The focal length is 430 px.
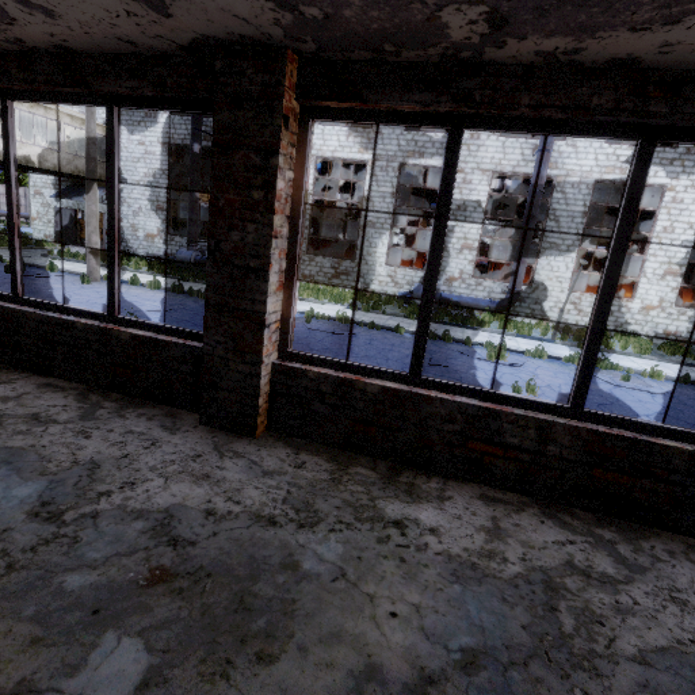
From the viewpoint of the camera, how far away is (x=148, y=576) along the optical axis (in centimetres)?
235

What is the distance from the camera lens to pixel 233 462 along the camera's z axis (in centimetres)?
356

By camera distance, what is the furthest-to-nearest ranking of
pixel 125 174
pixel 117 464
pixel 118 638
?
pixel 125 174 > pixel 117 464 > pixel 118 638

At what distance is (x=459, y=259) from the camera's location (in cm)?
2190

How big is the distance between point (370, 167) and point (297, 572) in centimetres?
2228

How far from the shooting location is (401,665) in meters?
2.05

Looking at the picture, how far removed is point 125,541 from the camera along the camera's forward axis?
8.46 feet

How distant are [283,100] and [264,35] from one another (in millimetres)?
418

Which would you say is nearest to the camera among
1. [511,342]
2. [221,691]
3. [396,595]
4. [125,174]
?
[221,691]

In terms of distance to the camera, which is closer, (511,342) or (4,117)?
(4,117)

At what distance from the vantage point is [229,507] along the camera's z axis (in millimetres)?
3005

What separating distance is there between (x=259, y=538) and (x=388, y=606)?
88cm

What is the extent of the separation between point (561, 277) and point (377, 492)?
812 inches

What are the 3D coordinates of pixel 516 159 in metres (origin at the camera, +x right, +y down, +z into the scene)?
(7.95, -8.84, 20.29)

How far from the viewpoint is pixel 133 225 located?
2652cm

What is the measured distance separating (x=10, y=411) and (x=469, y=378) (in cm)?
936

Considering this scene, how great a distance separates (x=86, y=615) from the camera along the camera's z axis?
2.09 metres

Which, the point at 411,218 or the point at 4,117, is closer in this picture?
the point at 4,117

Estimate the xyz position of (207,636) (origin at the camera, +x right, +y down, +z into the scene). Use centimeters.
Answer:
(-66, 137, 207)

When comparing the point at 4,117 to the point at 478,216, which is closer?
the point at 4,117

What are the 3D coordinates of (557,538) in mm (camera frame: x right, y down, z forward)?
(1509, 1370, 3141)

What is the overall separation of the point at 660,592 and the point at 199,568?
9.26 ft

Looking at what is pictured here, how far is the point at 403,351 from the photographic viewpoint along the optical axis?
12.8 meters
